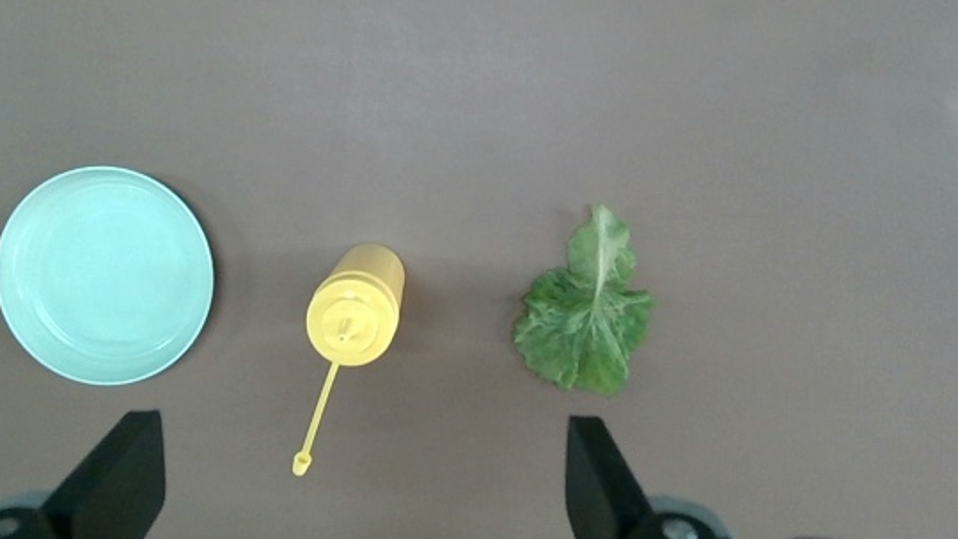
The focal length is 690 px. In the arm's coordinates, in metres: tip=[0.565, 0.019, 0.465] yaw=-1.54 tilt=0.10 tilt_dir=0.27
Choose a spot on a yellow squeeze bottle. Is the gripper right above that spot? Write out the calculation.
Yellow squeeze bottle: at (355, 305)
Going straight down, the gripper lands at: (414, 239)
Offset right in the image ≈ -0.036 m
Offset up in the image ≈ -0.027 m
Image right, in the arm's axes = (cos(yaw), sin(yaw)) = (cos(-1.54), sin(-1.54)) = (0.031, -1.000)
Image up, in the arm's axes = (-sin(yaw), cos(yaw)) = (1.000, 0.031)
Move = offset right * image right + offset up * image up = -0.036 * (0.031, -1.000) + (-0.027) * (1.000, 0.031) = (-0.028, 0.035) m
New position = tip + move = (0.565, 0.019) + (-0.028, 0.035) = (0.537, 0.054) m
Length of the move = sqrt((-0.028)^2 + 0.035^2) = 0.045 m
Lined up (within 0.02 m)? 0.045 >= 0.02, so no
